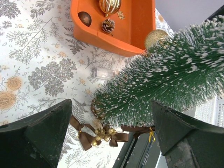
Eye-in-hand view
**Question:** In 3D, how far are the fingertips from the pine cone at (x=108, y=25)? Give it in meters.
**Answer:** 0.366

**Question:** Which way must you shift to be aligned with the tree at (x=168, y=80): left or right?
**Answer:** right

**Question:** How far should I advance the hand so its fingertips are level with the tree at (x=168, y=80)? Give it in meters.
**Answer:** 0.012

